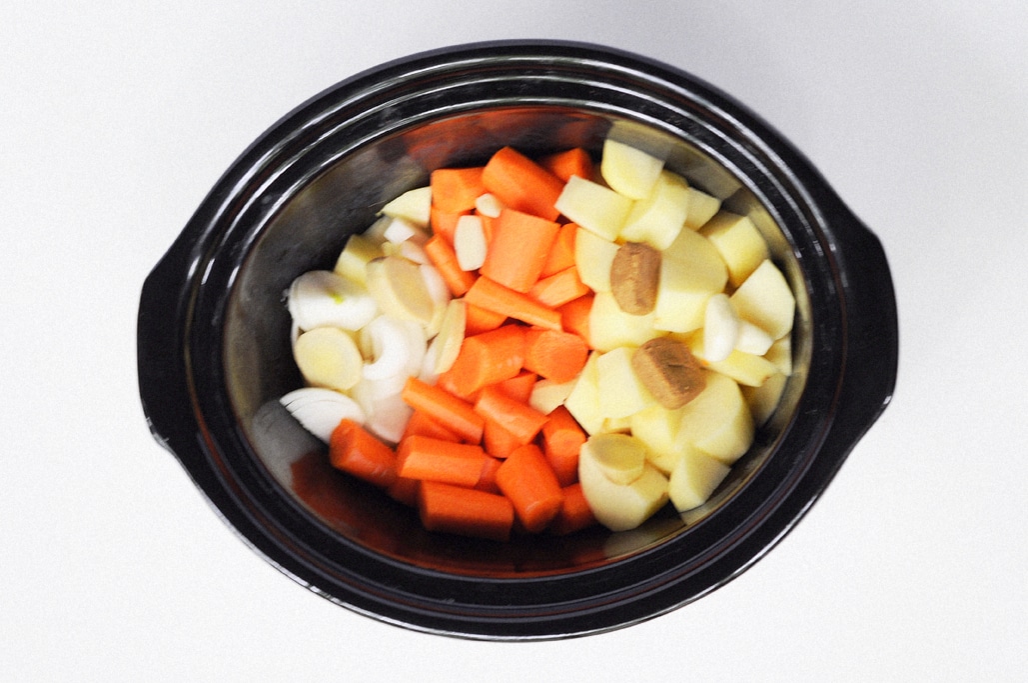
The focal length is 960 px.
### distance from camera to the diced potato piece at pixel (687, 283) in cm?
45.9

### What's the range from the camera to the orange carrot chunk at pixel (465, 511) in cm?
48.7

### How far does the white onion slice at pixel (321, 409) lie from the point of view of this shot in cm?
49.9

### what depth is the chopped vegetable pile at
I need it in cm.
49.7

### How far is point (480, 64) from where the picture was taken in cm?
43.0

